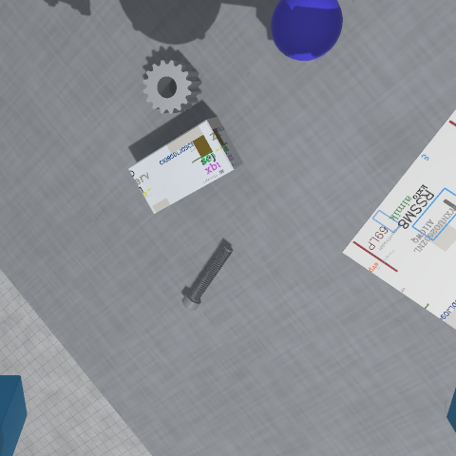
What two moves in the plane perpendicular to the gripper's axis would put the TCP in line with the ball located at column 306, row 28? Roughly is fine.
Right: 5 cm, up: 6 cm

The bolt located at column 207, row 277: how far in front of the fingers, along the direction the hand points? Roughly is fine.
23 cm

Can you confirm the jaws are lined up with the box located at column 185, row 164 to within 1 cm?
Nope

What's the left-right, up-down, front-back correction to get the jaws on the gear located at column 162, row 88? Roughly is fine.
Left: 3 cm, up: 2 cm, forward: 26 cm

